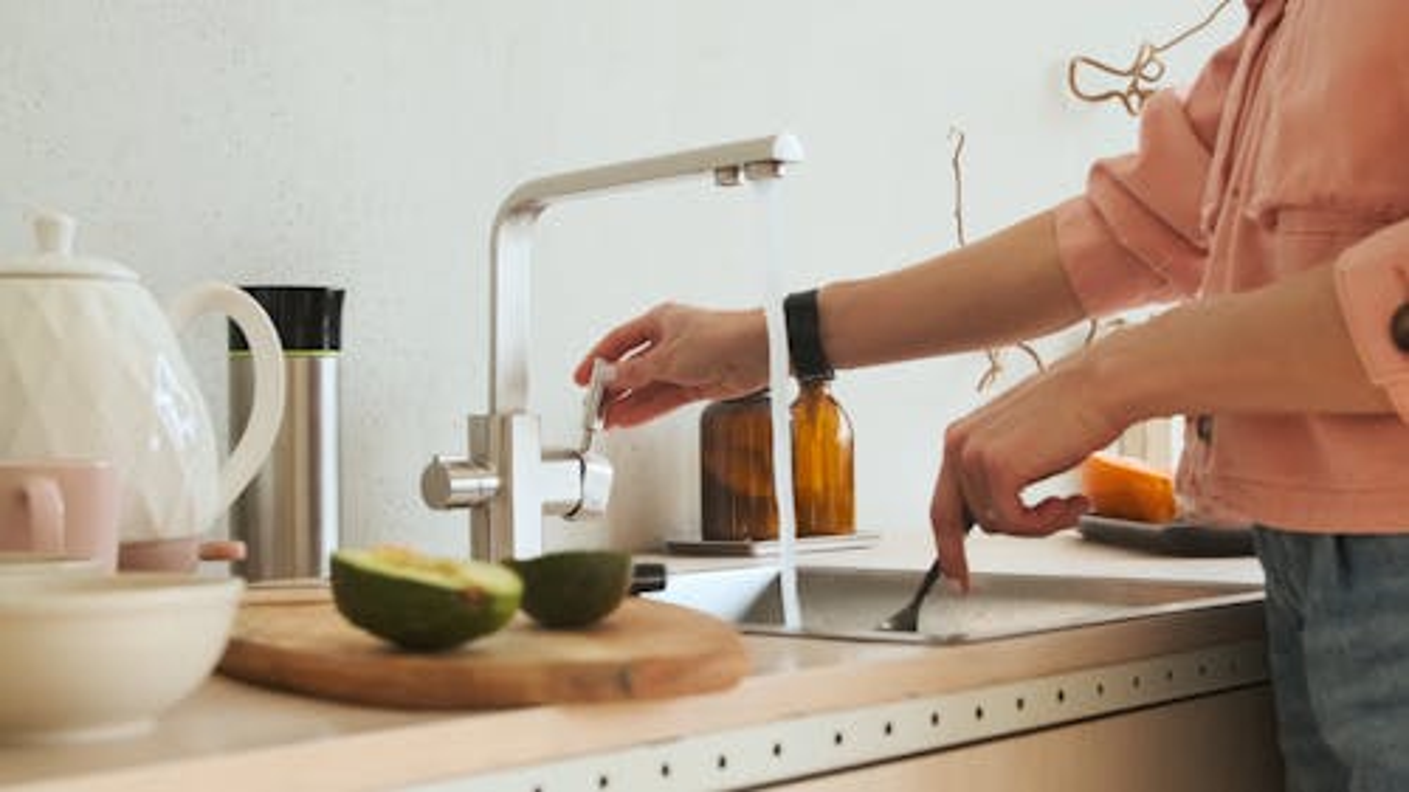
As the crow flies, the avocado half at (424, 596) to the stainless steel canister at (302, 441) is 0.62 m.
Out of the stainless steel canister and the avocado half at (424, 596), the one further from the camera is the stainless steel canister.
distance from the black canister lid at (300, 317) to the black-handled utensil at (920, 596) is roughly 0.48 m
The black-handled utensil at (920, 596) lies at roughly 2.18 m from the camera.
